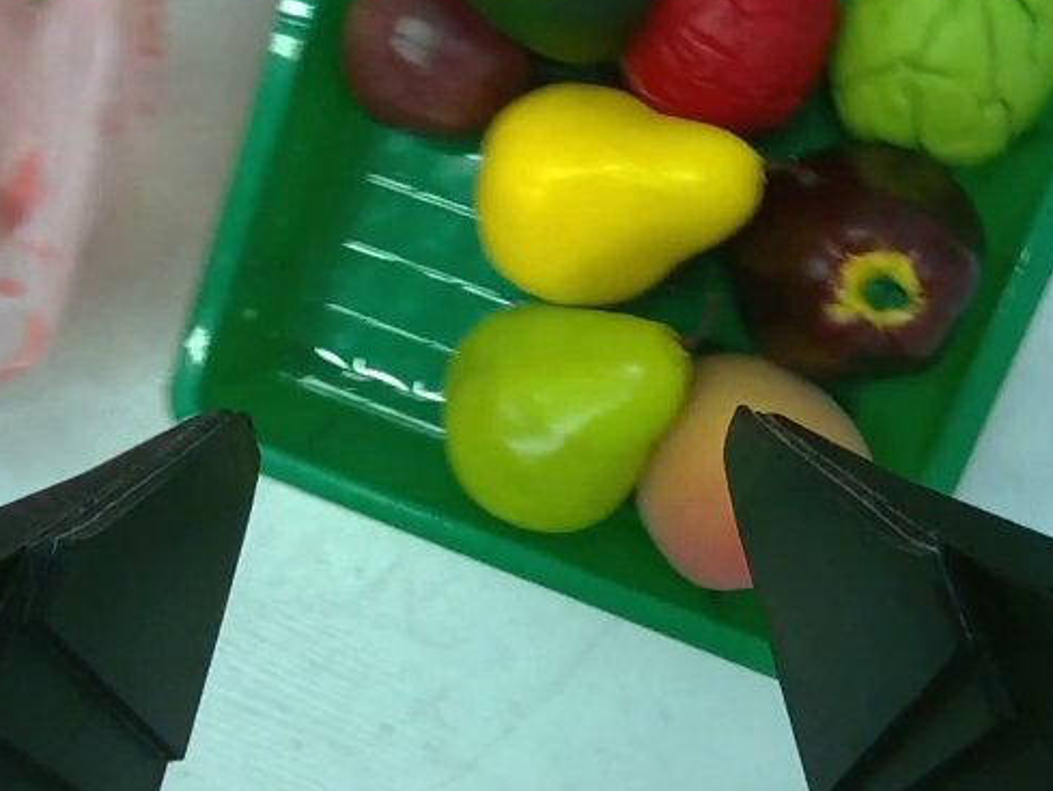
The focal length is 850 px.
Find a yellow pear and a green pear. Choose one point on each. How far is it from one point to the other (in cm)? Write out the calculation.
Yellow pear: at (608, 192), depth ~ 24.1 cm
Green pear: at (560, 412), depth ~ 24.8 cm
Offset across the image ~ 6.4 cm
Depth offset = 24.8 - 24.1 = 0.7 cm
Distance = sqrt(offset across the image**2 + depth offset**2) = sqrt(6.4**2 + 0.7**2) = 6.4 cm
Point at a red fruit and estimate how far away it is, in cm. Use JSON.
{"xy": [737, 20], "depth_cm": 24.0}
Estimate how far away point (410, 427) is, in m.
0.331
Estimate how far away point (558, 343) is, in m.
0.255
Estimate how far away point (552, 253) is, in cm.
25.2
